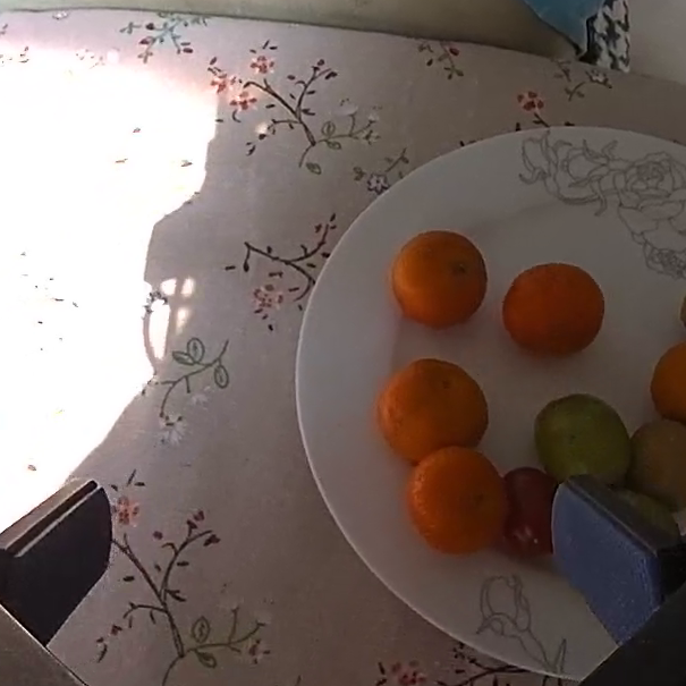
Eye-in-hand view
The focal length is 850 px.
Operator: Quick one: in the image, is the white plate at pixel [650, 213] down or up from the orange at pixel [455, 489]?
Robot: up
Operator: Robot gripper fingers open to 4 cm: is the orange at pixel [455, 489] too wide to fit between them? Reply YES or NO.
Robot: NO
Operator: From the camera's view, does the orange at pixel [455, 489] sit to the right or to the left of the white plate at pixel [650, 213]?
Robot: left
